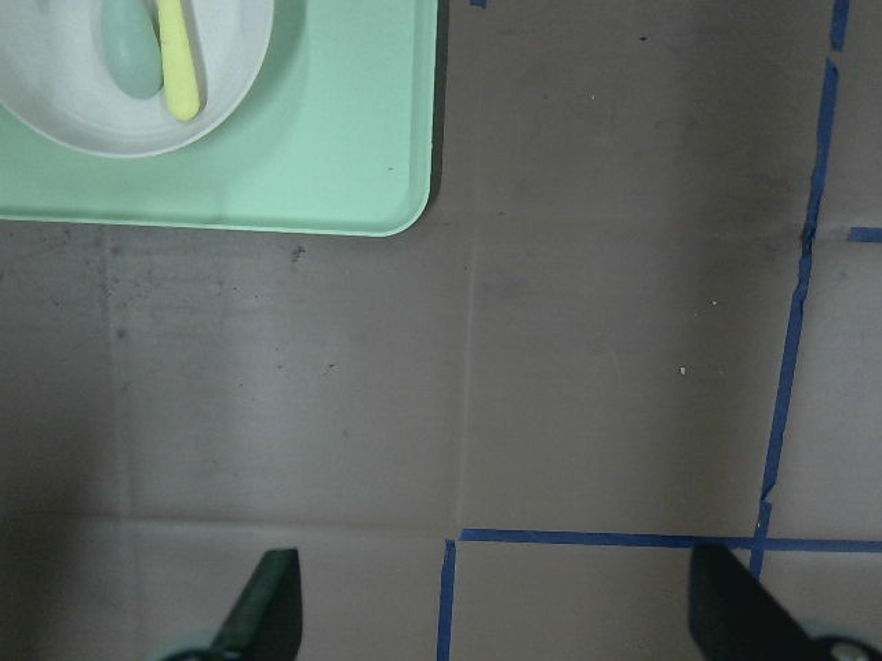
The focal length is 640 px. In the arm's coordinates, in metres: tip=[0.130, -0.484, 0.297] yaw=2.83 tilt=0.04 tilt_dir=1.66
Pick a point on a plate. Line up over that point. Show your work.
Plate: at (81, 110)
Spot straight below the gripper: (457, 354)
Offset right in the picture ~ -0.243 m
Offset up in the picture ~ 0.172 m
Picture right, in the arm's axes = (cos(yaw), sin(yaw)) = (cos(2.83), sin(2.83)) = (-0.952, 0.307)
Picture up, in the arm's axes = (-sin(yaw), cos(yaw)) = (-0.307, -0.952)
Move = offset right * picture right + offset up * picture up = -0.243 * (-0.952, 0.307) + 0.172 * (-0.307, -0.952) = (0.179, -0.238) m
Goal = tip + move = (0.130, -0.484) + (0.179, -0.238) = (0.309, -0.722) m
Length of the move = sqrt(0.179**2 + (-0.238)**2) = 0.298 m
Lined up already (within 0.02 m)? 0.298 >= 0.02, so no
